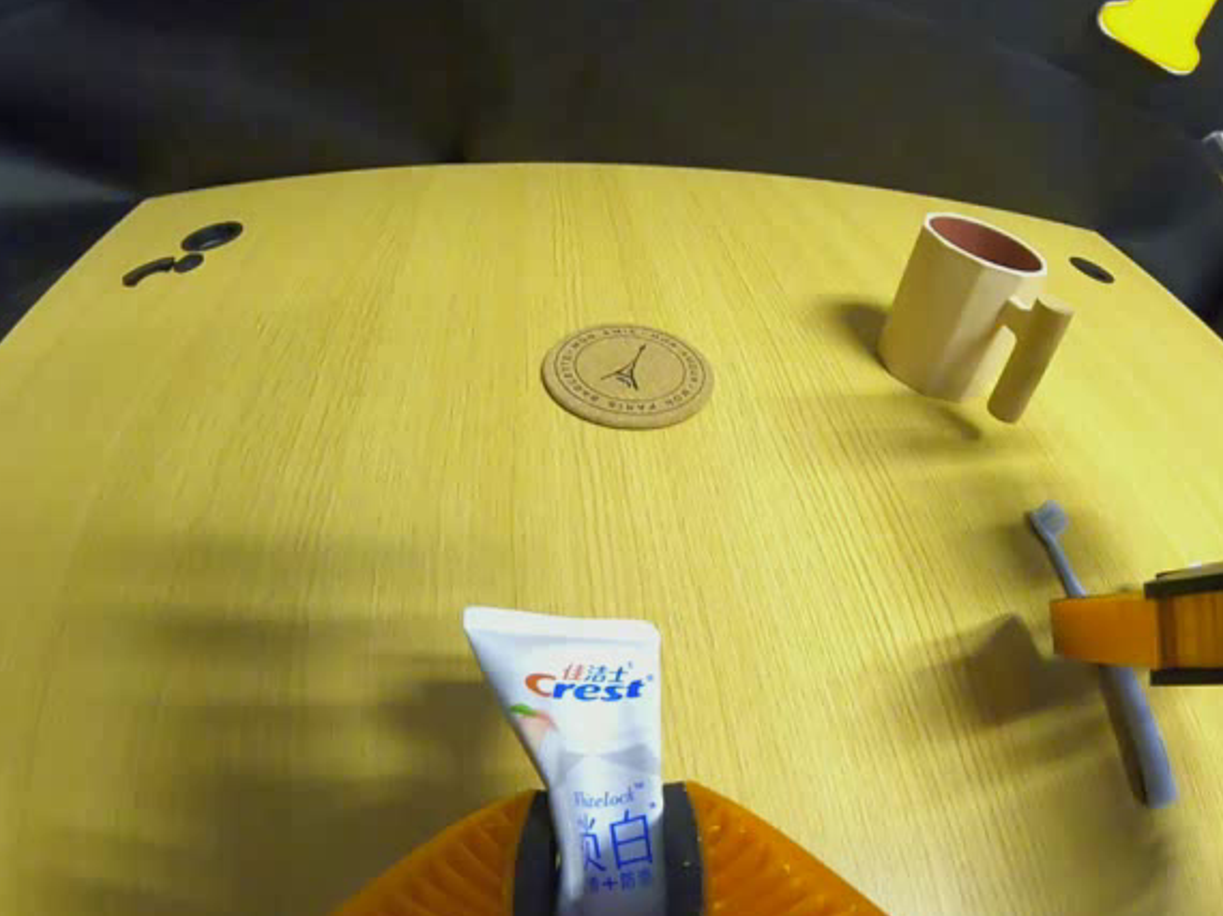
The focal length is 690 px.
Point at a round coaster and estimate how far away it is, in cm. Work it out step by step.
Pixel: (627, 372)
Opposite edges: (543, 377), (711, 377)
Size in pixels = 711 - 543 = 168 px
True size ~ 9.2 cm
Depth = focal length * true size / size in pixels = 690 * 9.2 / 168 = 37.8 cm
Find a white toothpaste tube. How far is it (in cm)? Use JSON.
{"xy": [588, 762], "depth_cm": 12.8}
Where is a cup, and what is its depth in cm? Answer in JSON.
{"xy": [966, 309], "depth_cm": 32.4}
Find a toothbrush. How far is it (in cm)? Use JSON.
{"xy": [1142, 747], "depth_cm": 22.1}
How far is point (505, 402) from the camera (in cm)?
34.6
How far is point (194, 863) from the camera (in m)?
0.17
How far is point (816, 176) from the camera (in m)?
0.58
